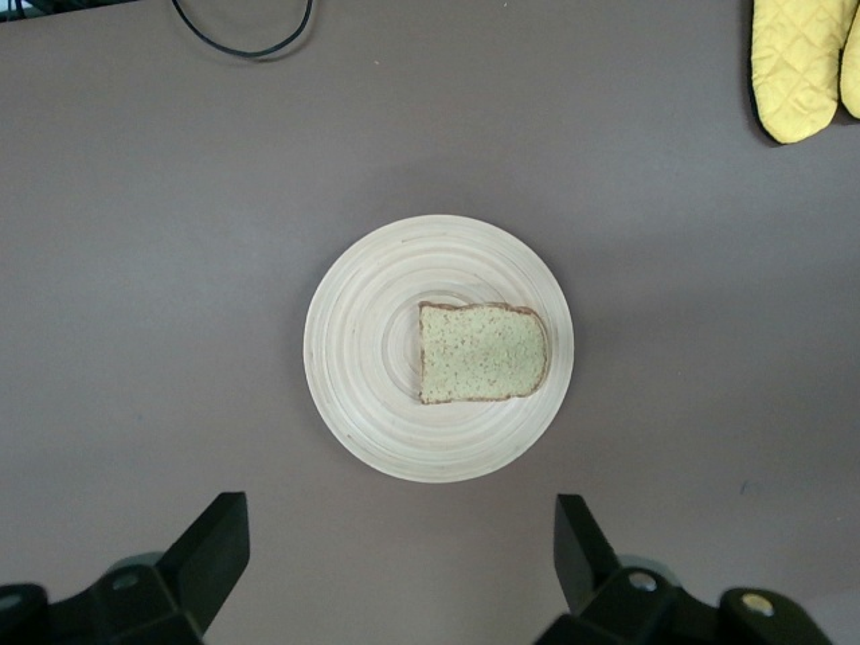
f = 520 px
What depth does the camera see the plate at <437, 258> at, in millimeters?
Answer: 577 millimeters
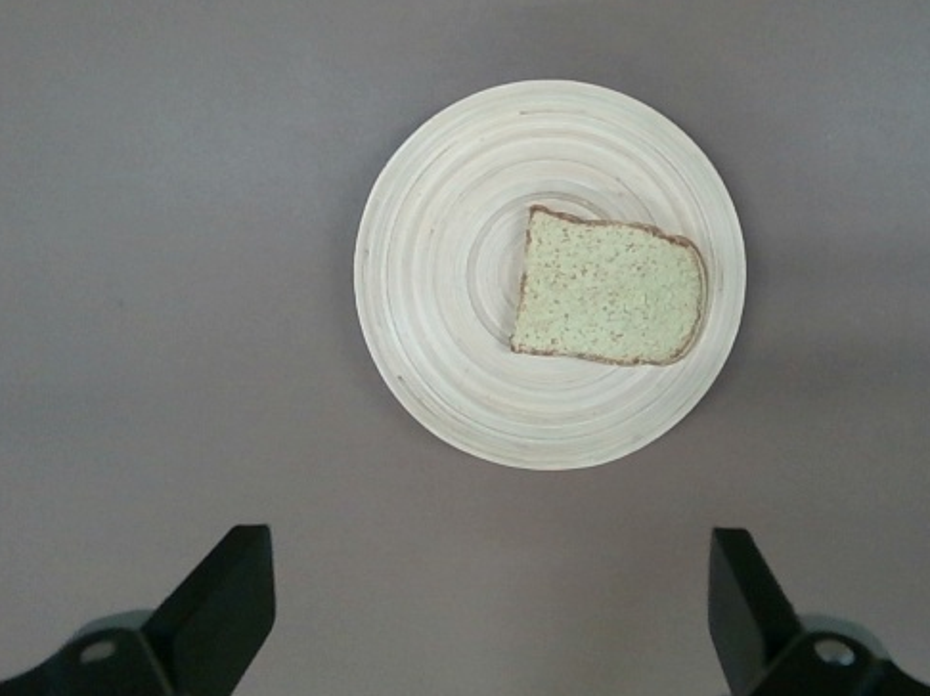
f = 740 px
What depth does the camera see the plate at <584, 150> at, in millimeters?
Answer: 568 millimeters
